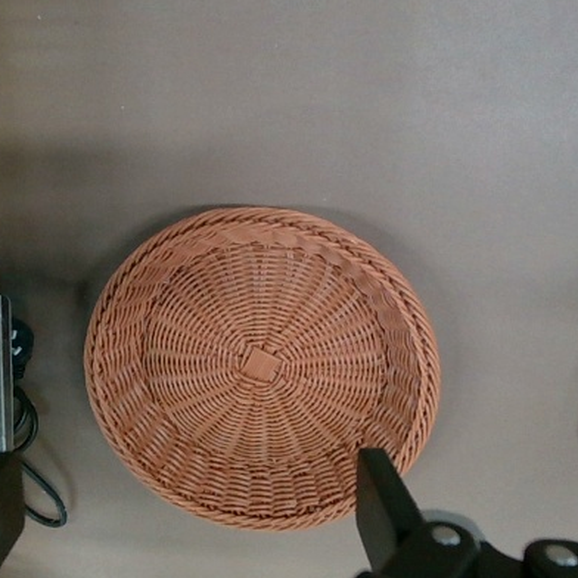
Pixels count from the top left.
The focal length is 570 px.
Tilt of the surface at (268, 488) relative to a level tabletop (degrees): 50
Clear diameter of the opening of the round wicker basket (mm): 274
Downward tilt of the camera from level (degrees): 71
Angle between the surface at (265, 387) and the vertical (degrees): 89
